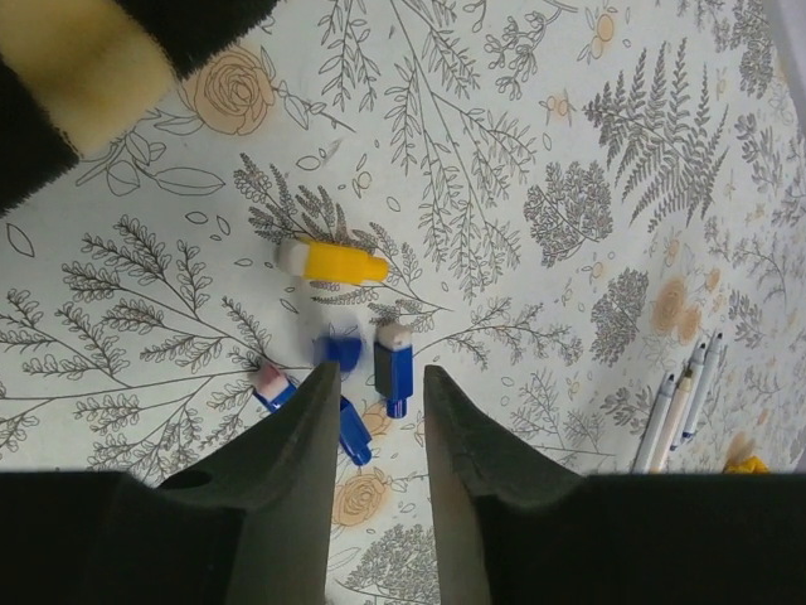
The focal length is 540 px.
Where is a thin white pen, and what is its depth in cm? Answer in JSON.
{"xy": [718, 347], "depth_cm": 42.0}
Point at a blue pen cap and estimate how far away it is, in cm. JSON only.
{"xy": [355, 437], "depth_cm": 21.7}
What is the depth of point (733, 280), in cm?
41.5
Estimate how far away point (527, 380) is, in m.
0.294
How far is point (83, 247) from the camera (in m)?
0.152
